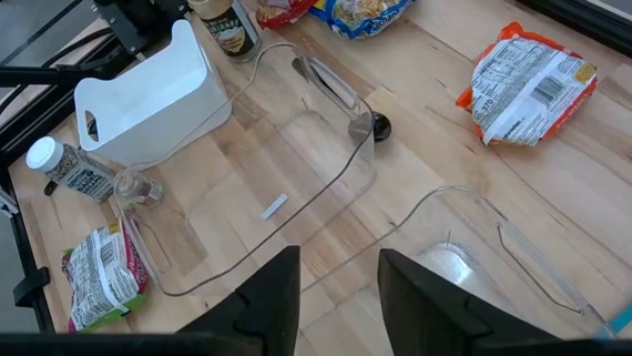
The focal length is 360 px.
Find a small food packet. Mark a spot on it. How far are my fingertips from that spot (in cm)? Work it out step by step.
Where the fingertips would meet: pixel (342, 263), depth ≈ 10.9 cm
Small food packet: pixel (534, 81), depth ≈ 35.7 cm
Forward = object depth − fingertip depth = 35.7 − 10.9 = 24.8 cm
Right of the fingertips ≈ 21.7 cm
Down from the fingertips ≈ -13.9 cm
Total distance = √(forward² + right² + down²) = √(24.8² + 21.7² + (-13.9)²) = 35.8 cm
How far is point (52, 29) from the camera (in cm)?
229.5
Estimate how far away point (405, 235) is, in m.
0.38
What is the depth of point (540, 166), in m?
0.36
